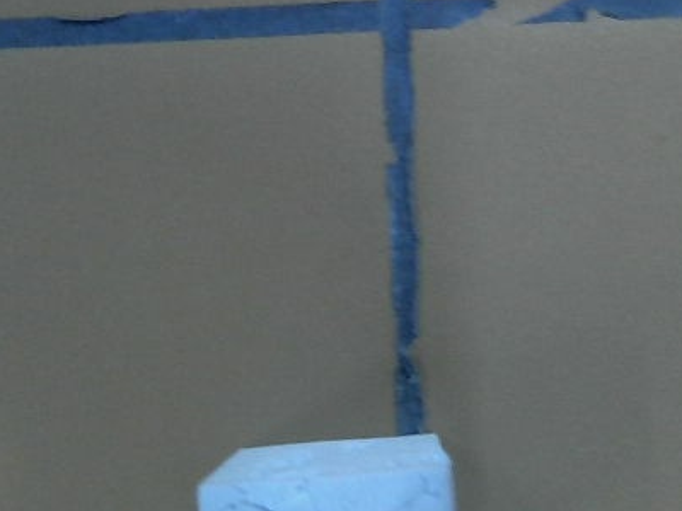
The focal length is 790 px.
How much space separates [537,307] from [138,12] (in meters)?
0.159

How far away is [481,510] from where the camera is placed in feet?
0.800

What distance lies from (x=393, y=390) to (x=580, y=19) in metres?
0.132

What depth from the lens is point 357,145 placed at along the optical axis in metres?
0.253

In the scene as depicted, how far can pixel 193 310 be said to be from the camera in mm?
251

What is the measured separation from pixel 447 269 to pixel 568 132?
0.190ft

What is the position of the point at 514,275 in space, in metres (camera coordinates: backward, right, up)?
(-0.249, 0.054, -0.006)

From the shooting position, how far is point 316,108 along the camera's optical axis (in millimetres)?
254

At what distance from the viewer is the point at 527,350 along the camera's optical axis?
0.247m

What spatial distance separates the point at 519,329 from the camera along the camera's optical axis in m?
0.247

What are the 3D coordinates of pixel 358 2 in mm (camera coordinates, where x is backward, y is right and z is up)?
(-256, 6, 81)

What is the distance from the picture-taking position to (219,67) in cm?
25.6

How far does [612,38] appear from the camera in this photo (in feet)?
0.829

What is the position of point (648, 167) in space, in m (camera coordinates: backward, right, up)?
(-0.250, 0.096, 0.027)

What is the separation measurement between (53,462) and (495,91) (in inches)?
7.25

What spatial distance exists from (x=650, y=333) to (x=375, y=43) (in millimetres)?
126

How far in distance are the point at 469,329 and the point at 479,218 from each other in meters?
0.035

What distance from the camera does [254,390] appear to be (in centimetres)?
24.9
